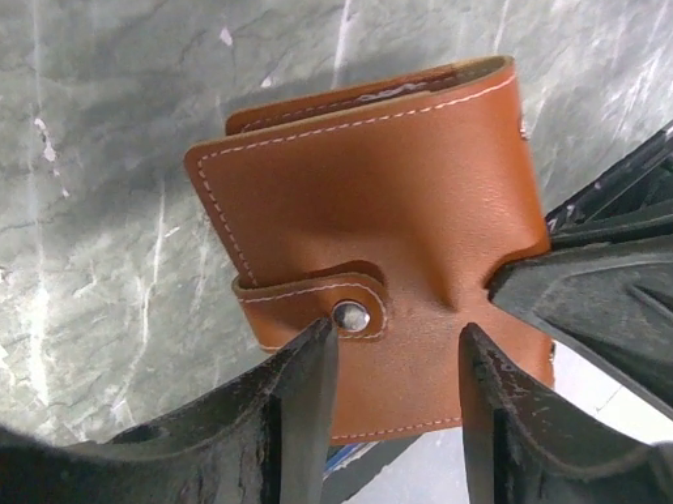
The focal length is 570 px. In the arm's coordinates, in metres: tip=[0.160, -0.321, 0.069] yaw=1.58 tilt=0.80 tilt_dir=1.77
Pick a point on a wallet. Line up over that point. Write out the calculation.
Wallet: pixel (365, 183)
Where the gripper would land: (386, 316)
Error right in the image ≈ 0.002 m
Error up in the image ≈ 0.037 m
Image right, in the arm's axes = (cos(yaw), sin(yaw)) = (cos(1.58), sin(1.58)) = (-0.009, 1.000)
Image up, in the arm's axes = (-sin(yaw), cos(yaw)) = (-1.000, -0.009)
Move = error right × image right + error up × image up = 0.002 × (-0.009, 1.000) + 0.037 × (-1.000, -0.009) = (-0.037, 0.002) m
Target = tip + move = (0.160, -0.321) + (-0.037, 0.002) = (0.123, -0.319) m
Length of the move = √((-0.037)² + 0.002²) = 0.037 m
Lined up to begin with (within 0.02 m)? 0.037 ≥ 0.02, so no
